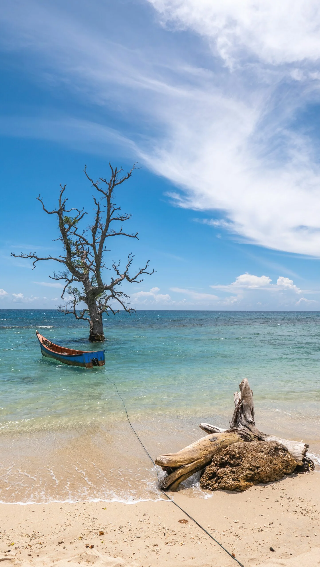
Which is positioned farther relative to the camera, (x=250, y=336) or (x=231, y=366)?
(x=250, y=336)

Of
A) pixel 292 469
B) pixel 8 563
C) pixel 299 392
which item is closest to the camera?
pixel 8 563

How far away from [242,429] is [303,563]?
8.72 ft

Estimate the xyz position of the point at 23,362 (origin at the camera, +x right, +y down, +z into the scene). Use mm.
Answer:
(-7983, 4622, 17922)

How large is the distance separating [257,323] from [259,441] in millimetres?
63768

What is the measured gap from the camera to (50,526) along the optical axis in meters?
4.04

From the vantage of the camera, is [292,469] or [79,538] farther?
[292,469]

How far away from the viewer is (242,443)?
214 inches

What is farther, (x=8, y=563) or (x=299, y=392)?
(x=299, y=392)

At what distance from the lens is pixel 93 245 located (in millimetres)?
25234

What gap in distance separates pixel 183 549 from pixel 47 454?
3.83 metres

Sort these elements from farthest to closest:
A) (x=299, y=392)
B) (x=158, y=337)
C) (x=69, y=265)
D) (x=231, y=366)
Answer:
(x=158, y=337), (x=69, y=265), (x=231, y=366), (x=299, y=392)

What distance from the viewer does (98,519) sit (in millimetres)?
4199

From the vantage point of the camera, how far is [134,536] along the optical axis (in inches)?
149

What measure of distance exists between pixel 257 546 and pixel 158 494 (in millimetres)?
1772

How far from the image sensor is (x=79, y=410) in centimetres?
923

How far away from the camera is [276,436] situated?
256 inches

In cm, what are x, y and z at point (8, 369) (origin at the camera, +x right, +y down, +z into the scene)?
(-770, 439, 1557)

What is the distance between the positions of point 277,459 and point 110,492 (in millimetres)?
2861

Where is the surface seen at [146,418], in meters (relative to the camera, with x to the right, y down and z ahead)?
(-0.38, 3.78, 8.54)

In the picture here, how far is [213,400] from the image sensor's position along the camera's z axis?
1034 cm

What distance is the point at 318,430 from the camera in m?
7.68

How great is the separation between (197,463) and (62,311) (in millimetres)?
21266
